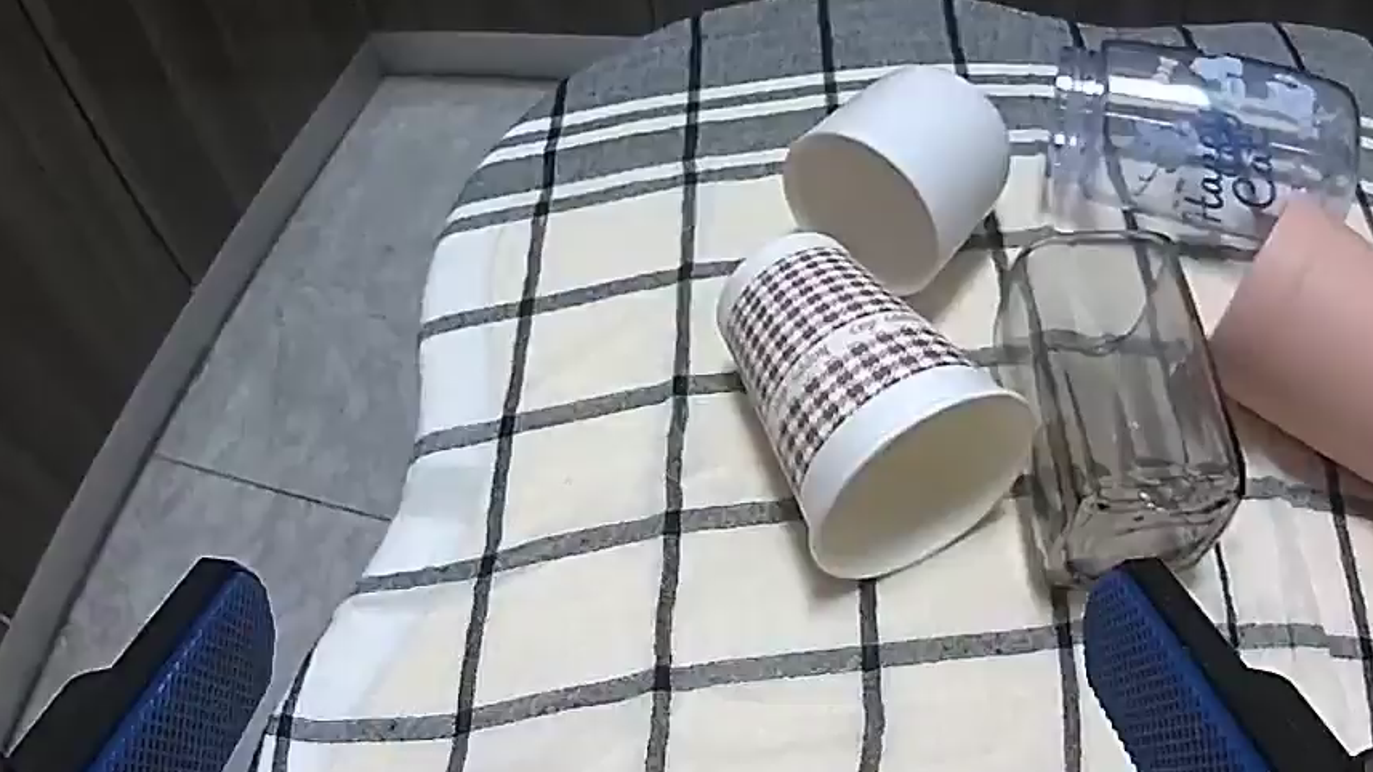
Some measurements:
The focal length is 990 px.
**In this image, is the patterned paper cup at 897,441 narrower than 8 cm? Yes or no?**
Yes.

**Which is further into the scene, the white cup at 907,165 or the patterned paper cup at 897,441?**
The white cup, by depth.

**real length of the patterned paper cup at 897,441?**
10.6 cm end to end.

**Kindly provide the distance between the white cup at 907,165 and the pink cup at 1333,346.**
15.4 cm or so.

